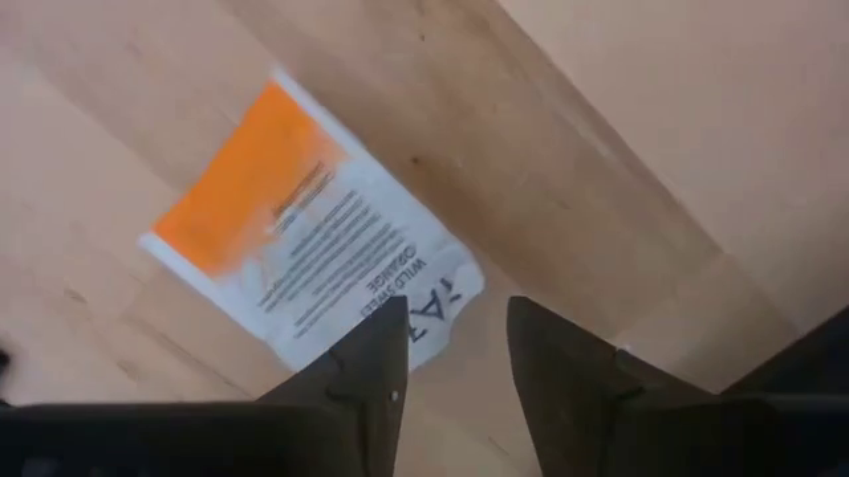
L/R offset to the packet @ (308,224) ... 4 centimetres left
